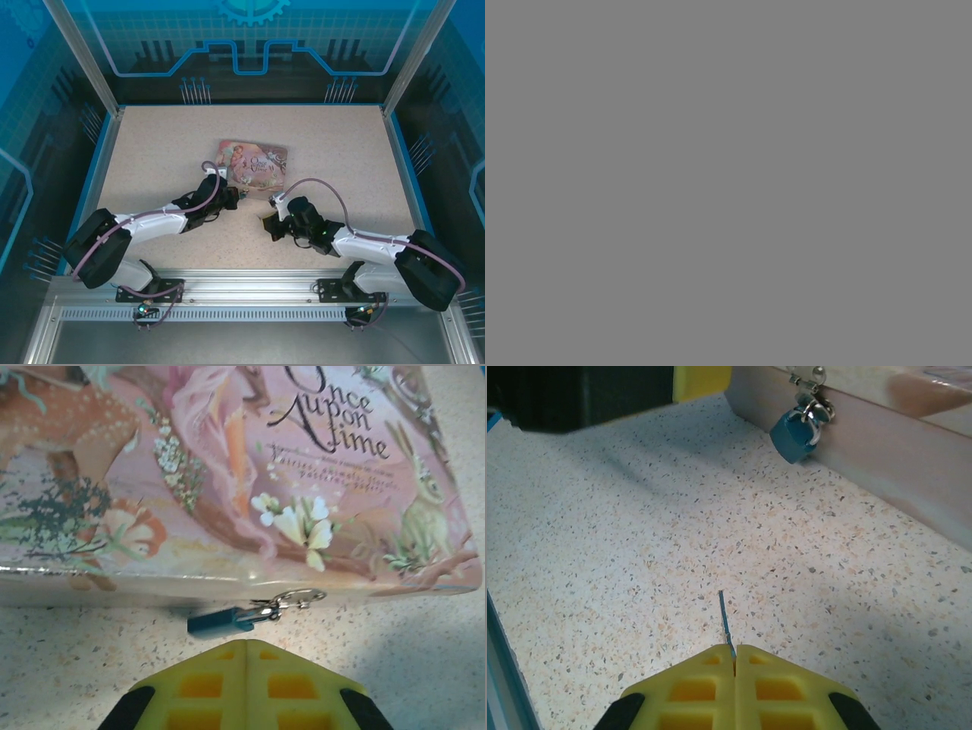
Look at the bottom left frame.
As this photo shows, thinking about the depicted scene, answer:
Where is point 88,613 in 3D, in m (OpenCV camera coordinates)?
(-0.078, 0.033, 0.149)

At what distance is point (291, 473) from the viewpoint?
0.12m

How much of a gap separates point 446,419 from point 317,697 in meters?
0.48

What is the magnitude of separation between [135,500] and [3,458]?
0.110 ft

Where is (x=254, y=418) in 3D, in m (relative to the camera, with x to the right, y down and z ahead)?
(0.005, -0.053, 0.121)

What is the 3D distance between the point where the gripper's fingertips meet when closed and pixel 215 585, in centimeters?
2.5

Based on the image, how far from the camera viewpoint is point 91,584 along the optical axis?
82mm

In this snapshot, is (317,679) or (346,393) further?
(346,393)

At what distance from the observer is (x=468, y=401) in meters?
0.46

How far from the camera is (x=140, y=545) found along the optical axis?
84mm

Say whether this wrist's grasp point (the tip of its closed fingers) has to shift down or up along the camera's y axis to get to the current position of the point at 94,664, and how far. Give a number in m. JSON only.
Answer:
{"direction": "down", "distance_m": 0.023}

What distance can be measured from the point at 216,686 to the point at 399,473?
0.14 m

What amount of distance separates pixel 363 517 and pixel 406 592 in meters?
0.04

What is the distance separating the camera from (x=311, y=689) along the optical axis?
0.07 m

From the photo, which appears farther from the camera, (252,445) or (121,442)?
(252,445)

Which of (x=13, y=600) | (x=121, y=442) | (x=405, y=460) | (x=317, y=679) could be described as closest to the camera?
(x=317, y=679)

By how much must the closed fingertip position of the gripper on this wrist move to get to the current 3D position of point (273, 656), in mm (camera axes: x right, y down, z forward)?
(7, -5, -14)

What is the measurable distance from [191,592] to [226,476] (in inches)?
1.70

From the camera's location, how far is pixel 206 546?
9.4cm

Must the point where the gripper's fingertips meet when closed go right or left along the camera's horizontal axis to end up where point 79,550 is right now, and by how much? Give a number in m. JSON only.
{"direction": "left", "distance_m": 0.043}

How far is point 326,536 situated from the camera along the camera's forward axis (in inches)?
4.67

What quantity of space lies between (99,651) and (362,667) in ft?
0.58

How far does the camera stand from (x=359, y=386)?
16.3cm

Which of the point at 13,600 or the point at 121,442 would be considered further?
the point at 13,600

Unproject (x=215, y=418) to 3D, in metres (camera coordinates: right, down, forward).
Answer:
(-0.011, -0.049, 0.112)

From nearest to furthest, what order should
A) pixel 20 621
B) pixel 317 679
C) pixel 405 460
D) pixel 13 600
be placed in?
pixel 317 679 < pixel 13 600 < pixel 20 621 < pixel 405 460

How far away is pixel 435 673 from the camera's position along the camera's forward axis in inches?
9.61
